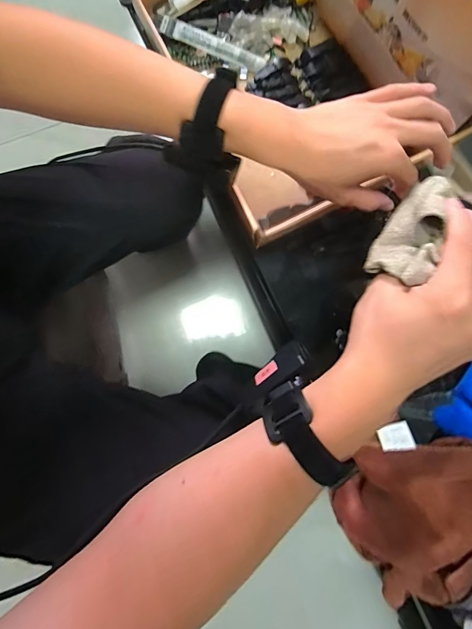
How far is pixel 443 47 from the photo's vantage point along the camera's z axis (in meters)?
0.31

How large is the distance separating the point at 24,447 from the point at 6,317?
0.14 m

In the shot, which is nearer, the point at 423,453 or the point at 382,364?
the point at 382,364

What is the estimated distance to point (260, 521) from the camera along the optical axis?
0.29 m

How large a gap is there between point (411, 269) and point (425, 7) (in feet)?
0.95

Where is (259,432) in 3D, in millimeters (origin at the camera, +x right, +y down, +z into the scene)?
(19, 80, 309)

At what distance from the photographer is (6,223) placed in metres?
0.39

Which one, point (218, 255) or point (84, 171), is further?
point (218, 255)

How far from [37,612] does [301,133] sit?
36.3cm

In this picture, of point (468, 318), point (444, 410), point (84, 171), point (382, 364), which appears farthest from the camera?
point (444, 410)

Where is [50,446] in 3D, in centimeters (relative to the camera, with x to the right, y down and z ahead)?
(-18.3, 11.8, 41.1)

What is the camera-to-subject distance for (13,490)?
1.270ft

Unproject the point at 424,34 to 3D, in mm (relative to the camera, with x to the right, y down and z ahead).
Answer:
(200, -296, 320)

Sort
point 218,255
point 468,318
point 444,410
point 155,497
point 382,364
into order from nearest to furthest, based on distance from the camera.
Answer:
point 468,318, point 382,364, point 155,497, point 444,410, point 218,255

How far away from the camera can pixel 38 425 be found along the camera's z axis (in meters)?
0.42

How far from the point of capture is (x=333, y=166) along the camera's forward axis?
0.27 metres

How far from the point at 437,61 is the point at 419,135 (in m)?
0.15

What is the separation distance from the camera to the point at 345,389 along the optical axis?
0.28 metres

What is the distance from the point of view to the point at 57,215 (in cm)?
39.6

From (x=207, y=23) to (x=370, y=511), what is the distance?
66.0 centimetres

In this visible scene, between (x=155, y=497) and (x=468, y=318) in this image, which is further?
(x=155, y=497)

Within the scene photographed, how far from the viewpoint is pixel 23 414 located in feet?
1.37

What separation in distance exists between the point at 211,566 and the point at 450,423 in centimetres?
30.0
